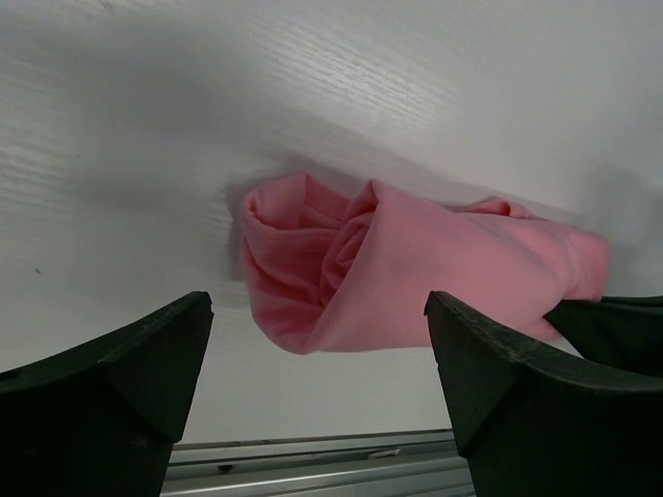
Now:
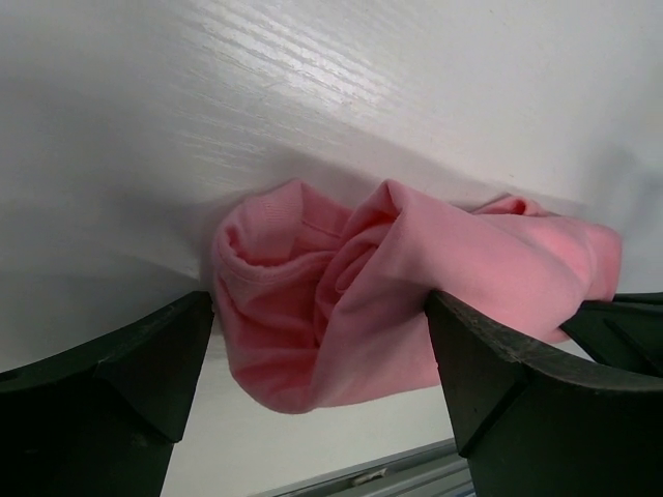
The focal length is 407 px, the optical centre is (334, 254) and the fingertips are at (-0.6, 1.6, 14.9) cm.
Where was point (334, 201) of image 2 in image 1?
[335, 191]
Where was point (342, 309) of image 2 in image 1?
[342, 278]
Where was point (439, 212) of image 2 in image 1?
[420, 209]
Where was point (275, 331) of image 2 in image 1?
[285, 286]
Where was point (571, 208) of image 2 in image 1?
[563, 216]
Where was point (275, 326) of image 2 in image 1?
[285, 282]
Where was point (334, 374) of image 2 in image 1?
[331, 327]
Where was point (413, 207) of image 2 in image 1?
[394, 203]
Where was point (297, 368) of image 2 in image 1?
[302, 318]
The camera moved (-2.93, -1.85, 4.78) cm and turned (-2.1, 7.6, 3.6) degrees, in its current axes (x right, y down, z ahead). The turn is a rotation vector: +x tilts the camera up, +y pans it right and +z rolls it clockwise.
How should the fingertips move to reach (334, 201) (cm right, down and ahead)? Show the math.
Match in image 1: (335, 191)
Lens distortion: small
With the camera's turn undone = (335, 191) rotated by (2.1, -7.6, -3.6) degrees = (276, 177)
Shift in x = 276 - 334 = -58 px
Pixels from centre = 276 - 334 = -58 px
Depth = (focal length · move right - pixels from centre · move ahead) / shift = (407 · (-2.93) - (-58) · 4.78) / (-58) = (-1192.51 - (-277.24)) / (-58) = -915.27 / (-58) = 15.8 cm
Right of the camera = (x - centre x) · depth / focal length = (334 - 334) · 15.8 / 407 = 0.0 cm
Down from the camera = (y - centre y) · depth / focal length = (201 - 254) · 15.8 / 407 = -2.1 cm
From the fingertips = (right, down, depth) - fingertips = (0.0, -2.1, 15.8) - (-0.6, 1.6, 14.9) = (0.6, -3.7, 0.9) cm
Would the fingertips close on that exact spot? no
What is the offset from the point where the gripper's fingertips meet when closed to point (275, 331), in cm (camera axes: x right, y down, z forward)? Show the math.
Match in image 1: (285, 286)
Lens distortion: small
With the camera's turn undone = (285, 286) rotated by (2.1, -7.6, -3.6) degrees = (231, 276)
Shift in y = 276 - 331 = -55 px
Pixels from centre = 276 - 254 = 22 px
Depth = (focal length · move down - pixels from centre · move ahead) / shift = (407 · (-1.85) - 22 · 4.78) / (-55) = (-752.95 - 105.16) / (-55) = -858.11 / (-55) = 15.6 cm
Right of the camera = (x - centre x) · depth / focal length = (275 - 334) · 15.6 / 407 = -2.3 cm
Down from the camera = (y - centre y) · depth / focal length = (331 - 254) · 15.6 / 407 = 3.0 cm
From the fingertips = (right, down, depth) - fingertips = (-2.3, 3.0, 15.6) - (-0.6, 1.6, 14.9) = (-1.7, 1.4, 0.7) cm
Would the fingertips close on that exact spot? maybe
